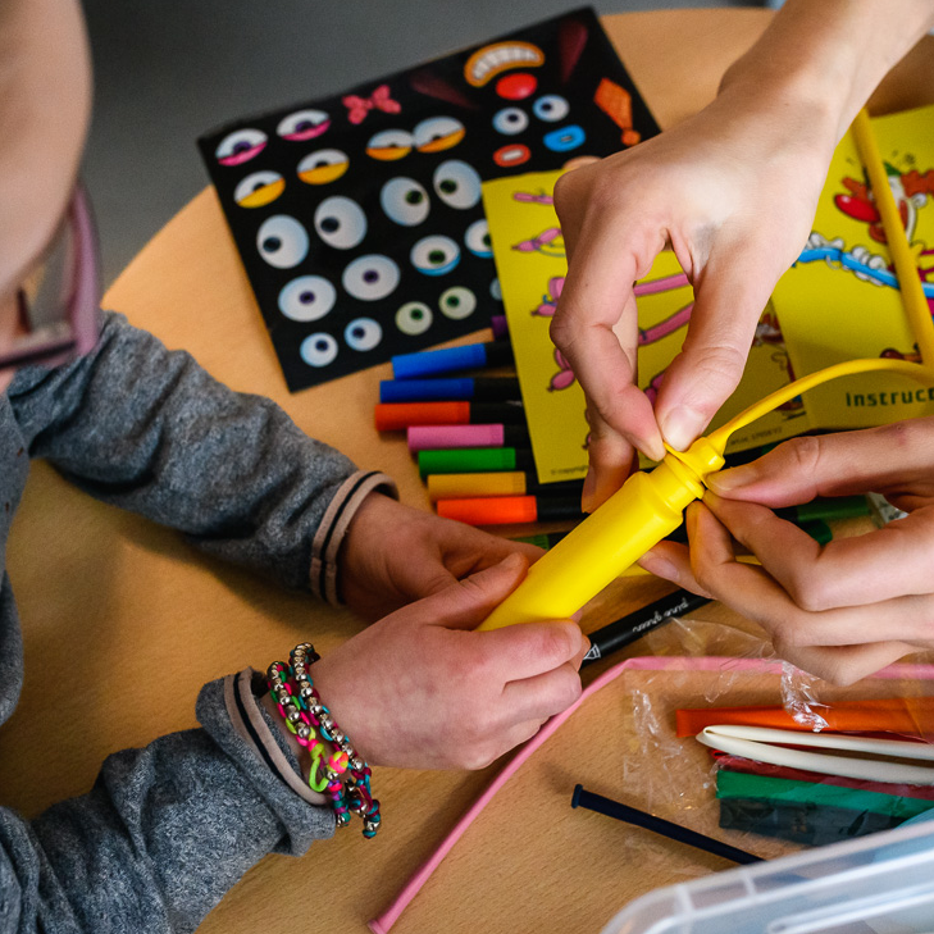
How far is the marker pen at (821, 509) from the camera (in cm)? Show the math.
Edges: (773, 512), (867, 501)
Physical size parallel to the image plane ≈ 5.3 cm
Apparent size = √((867 − 773)² + (512 − 501)²) = 95 px
Focal length ≈ 980 px
Depth = focal length × physical size / apparent size = 980 × 5.3 / 95 = 54.7 cm
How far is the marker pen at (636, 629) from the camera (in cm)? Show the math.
Edges: (582, 665), (709, 598)
Physical size parallel to the image plane ≈ 7.8 cm
Apparent size = √((709 − 582)² + (665 − 598)²) = 144 px
Depth = focal length × physical size / apparent size = 980 × 7.8 / 144 = 53.1 cm
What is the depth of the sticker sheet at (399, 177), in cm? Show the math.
Edges: (242, 263), (657, 127)
Physical size parallel to the image plane ≈ 32.4 cm
Apparent size = √((657 − 242)² + (263 − 127)²) = 437 px
Depth = focal length × physical size / apparent size = 980 × 32.4 / 437 = 72.7 cm
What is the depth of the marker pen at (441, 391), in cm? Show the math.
Edges: (379, 391), (520, 388)
Physical size parallel to the image plane ≈ 9.1 cm
Apparent size = √((520 − 379)² + (391 − 388)²) = 141 px
Depth = focal length × physical size / apparent size = 980 × 9.1 / 141 = 63.2 cm
